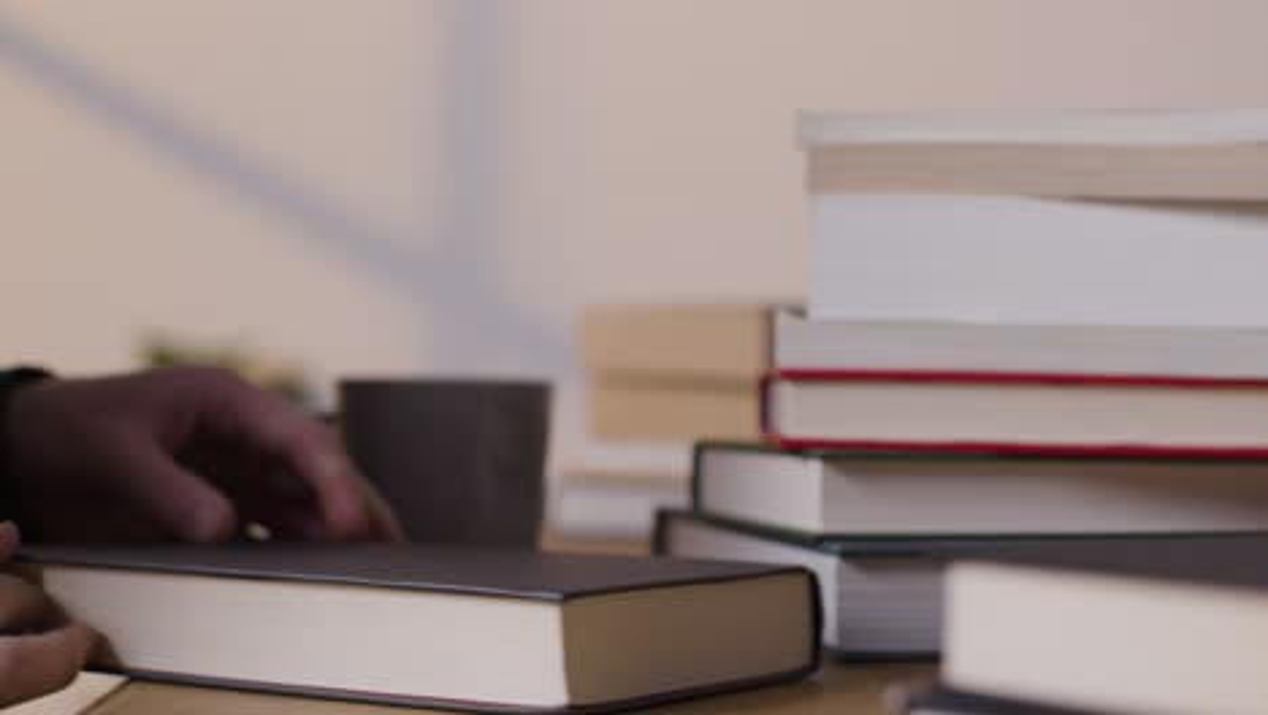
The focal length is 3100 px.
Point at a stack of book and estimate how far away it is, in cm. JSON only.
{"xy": [657, 410], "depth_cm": 185.1}
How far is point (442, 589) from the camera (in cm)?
104.3
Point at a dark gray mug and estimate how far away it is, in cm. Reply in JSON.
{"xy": [453, 453], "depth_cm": 137.5}
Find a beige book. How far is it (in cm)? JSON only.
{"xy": [678, 339], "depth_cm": 183.3}
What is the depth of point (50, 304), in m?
2.36
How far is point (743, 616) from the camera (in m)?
1.08
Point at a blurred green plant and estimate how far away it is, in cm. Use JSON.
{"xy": [228, 361], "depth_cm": 204.9}
